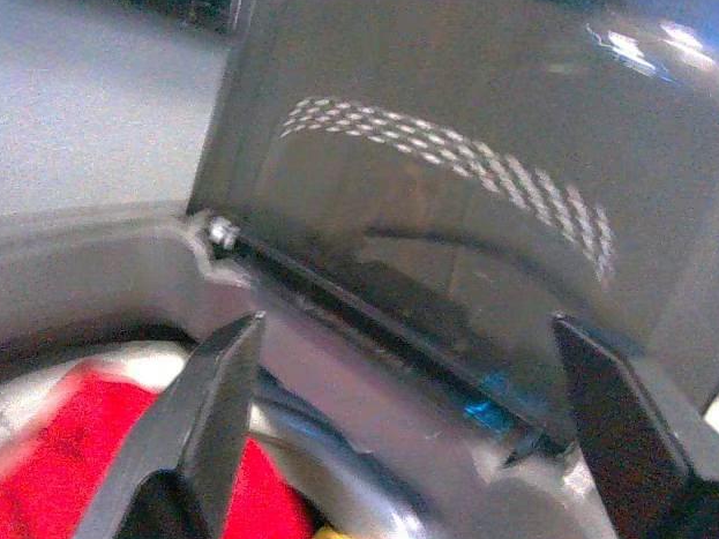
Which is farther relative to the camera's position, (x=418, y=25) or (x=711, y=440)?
(x=418, y=25)

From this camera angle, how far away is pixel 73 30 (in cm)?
46.4

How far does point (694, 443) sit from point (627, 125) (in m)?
0.237

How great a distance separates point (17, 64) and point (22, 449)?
1.166ft

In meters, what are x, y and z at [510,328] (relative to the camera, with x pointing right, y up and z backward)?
(0.098, -0.038, -0.302)

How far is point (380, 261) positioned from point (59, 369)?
0.277m

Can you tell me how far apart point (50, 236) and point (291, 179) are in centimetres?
19.2

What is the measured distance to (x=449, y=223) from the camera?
1.050ft

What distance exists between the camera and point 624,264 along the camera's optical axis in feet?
0.855

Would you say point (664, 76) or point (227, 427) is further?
point (664, 76)

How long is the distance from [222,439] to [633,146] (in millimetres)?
266

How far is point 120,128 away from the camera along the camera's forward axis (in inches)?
21.46

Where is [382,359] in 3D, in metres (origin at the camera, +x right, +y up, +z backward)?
(0.017, -0.064, -0.333)

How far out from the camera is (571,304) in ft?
0.914

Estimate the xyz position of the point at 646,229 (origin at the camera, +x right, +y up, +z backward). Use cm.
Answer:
(15.8, 2.2, -25.4)

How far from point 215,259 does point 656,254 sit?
33.3 centimetres

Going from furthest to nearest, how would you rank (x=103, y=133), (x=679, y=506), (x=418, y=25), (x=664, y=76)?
(x=103, y=133), (x=418, y=25), (x=664, y=76), (x=679, y=506)

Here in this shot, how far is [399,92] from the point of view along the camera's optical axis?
332mm

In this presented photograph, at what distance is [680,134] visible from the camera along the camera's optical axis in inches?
9.60

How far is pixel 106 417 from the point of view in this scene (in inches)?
12.69

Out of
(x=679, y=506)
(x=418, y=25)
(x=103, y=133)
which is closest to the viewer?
(x=679, y=506)

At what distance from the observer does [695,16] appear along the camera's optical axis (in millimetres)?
240

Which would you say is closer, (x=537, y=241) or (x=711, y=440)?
(x=711, y=440)
